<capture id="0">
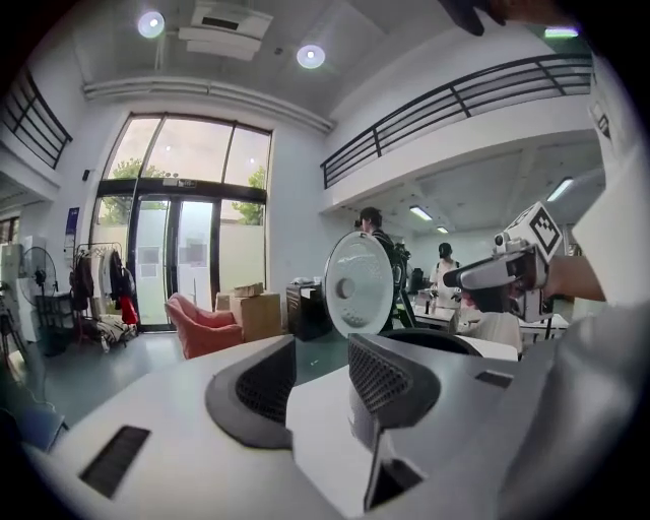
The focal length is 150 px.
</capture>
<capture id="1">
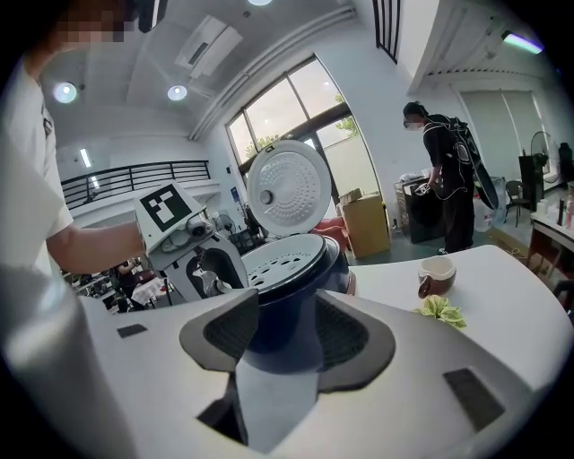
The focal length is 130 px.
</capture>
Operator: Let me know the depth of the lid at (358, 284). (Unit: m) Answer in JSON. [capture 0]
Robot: {"answer_m": 0.36}
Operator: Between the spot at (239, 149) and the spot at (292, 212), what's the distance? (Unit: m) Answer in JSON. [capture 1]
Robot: {"answer_m": 4.49}
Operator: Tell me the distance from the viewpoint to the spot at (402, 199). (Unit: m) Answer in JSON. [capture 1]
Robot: {"answer_m": 1.54}
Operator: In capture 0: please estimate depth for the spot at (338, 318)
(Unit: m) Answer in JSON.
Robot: {"answer_m": 0.30}
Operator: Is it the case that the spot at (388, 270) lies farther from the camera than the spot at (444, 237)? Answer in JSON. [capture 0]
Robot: {"answer": false}
